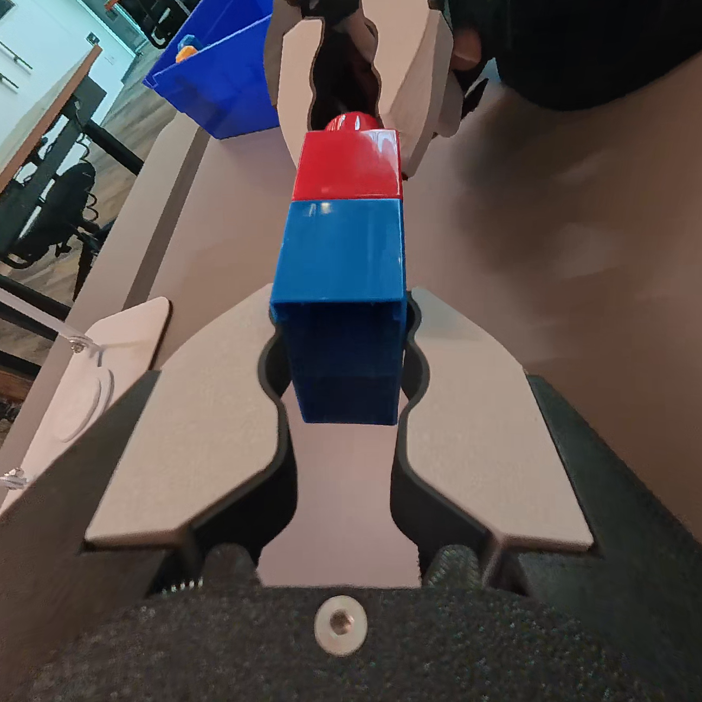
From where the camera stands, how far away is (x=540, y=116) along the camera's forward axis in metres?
0.260

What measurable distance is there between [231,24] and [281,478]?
25.59 inches

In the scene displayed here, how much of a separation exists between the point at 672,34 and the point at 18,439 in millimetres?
642

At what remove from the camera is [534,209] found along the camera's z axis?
23.3 cm

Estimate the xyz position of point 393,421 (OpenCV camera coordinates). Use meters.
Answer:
(0.014, 0.022, 0.142)

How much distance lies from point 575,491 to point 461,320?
50 millimetres

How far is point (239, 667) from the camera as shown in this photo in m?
0.048

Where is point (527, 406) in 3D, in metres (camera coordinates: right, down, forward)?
(0.035, 0.010, 0.086)

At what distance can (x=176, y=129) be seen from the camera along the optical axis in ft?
2.256

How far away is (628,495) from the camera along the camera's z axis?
2.77 inches

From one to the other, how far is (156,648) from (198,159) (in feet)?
2.029

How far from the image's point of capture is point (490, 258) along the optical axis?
0.236 metres

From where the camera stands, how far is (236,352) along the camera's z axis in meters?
0.097

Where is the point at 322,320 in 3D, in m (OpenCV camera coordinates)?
(-0.007, -0.008, 0.104)

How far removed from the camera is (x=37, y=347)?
8.929ft

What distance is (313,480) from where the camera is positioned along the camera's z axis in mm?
240
